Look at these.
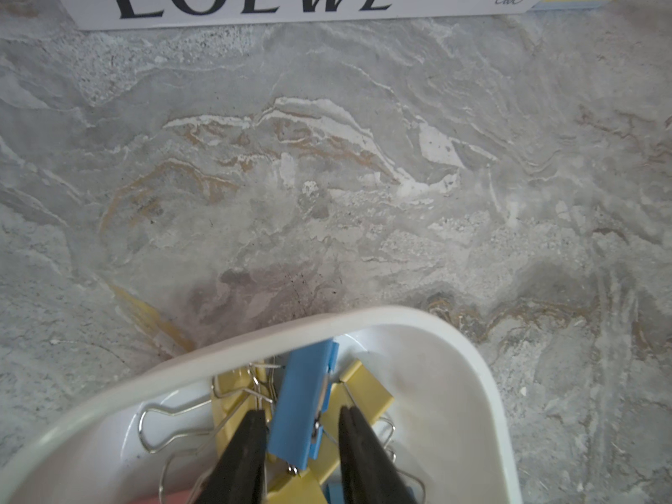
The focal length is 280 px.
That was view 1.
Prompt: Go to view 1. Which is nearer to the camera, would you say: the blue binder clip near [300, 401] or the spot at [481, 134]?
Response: the blue binder clip near [300, 401]

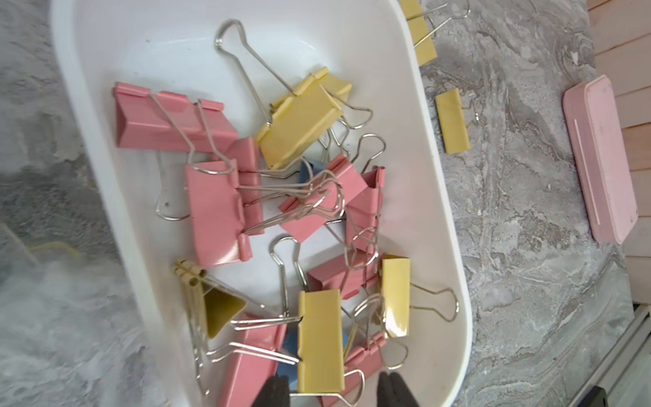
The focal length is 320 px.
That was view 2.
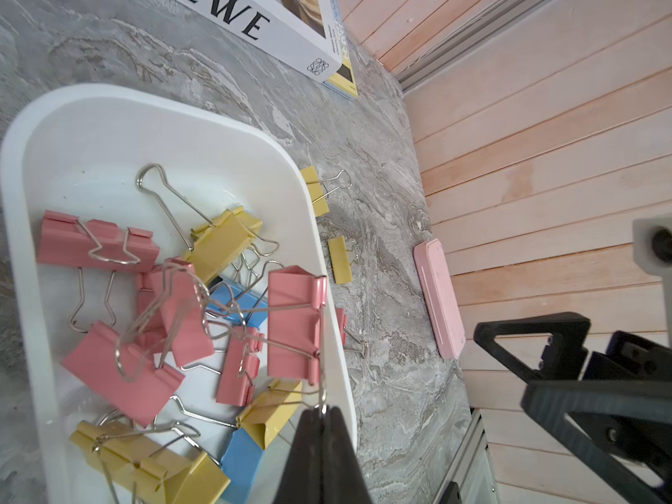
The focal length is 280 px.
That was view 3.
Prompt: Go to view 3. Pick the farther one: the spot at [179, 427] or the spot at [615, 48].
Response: the spot at [615, 48]

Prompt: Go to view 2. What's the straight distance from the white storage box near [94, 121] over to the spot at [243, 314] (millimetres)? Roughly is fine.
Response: 115 mm

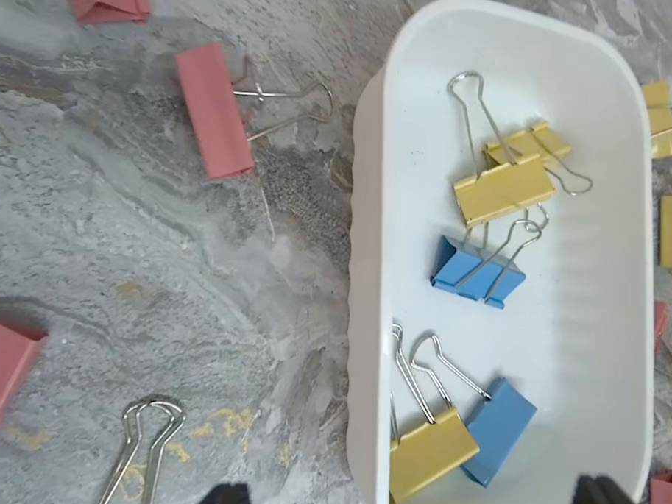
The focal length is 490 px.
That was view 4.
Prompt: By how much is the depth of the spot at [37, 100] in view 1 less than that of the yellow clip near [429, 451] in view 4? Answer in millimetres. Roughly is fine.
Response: 151 mm

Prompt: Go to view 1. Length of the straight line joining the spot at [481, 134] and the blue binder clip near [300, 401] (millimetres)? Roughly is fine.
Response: 184 mm

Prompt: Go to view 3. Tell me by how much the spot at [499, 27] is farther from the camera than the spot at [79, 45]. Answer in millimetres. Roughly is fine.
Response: 387 mm

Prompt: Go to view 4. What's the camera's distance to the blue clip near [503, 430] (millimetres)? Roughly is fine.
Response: 273 mm

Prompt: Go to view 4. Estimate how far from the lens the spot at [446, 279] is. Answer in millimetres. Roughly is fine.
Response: 266 mm

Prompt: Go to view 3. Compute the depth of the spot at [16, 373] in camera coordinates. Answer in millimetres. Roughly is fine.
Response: 124 mm

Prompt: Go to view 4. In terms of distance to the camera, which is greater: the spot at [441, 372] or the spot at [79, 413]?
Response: the spot at [441, 372]

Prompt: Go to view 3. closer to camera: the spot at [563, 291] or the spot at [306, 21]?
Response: the spot at [306, 21]

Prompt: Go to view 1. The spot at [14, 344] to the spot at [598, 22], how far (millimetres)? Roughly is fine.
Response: 403 mm

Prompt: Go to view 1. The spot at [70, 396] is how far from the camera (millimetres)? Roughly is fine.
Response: 107 mm

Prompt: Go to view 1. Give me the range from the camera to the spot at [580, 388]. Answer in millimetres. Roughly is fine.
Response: 222 mm

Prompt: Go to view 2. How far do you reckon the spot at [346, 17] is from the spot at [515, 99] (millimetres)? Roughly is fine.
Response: 260 mm

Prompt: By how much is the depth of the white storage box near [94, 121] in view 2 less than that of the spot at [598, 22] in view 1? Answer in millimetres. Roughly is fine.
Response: 134 mm

